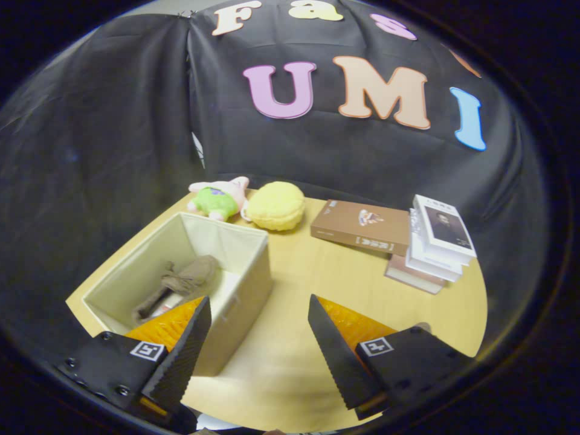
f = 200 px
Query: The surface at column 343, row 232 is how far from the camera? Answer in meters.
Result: 0.486
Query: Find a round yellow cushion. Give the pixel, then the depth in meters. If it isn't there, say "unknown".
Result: column 276, row 206, 0.506 m
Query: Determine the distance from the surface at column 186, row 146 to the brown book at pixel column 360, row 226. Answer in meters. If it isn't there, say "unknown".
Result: 0.826
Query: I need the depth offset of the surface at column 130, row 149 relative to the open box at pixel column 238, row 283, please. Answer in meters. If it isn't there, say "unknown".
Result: 0.278
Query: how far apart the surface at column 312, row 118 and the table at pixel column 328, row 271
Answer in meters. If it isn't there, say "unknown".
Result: 0.638
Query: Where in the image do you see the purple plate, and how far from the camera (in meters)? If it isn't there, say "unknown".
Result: unknown
